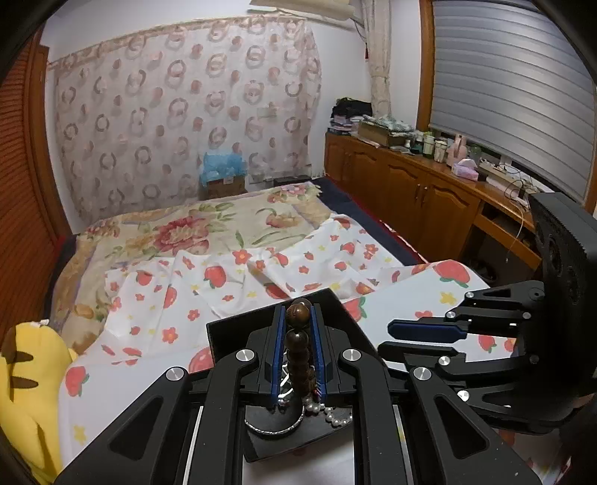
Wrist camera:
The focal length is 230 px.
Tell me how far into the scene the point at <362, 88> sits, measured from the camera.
Roughly 177.5 cm.

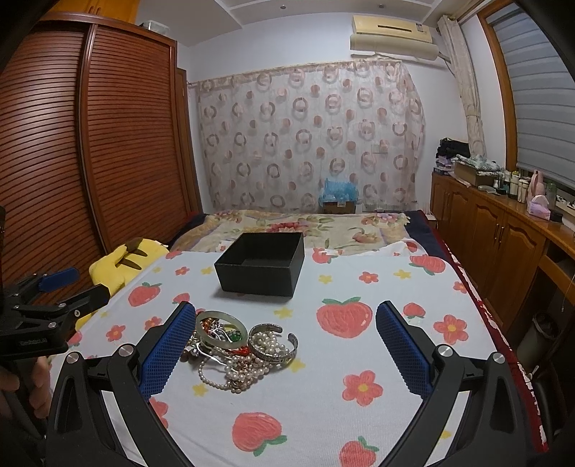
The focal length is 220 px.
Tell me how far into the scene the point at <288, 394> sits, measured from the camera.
Roughly 19.6 cm.

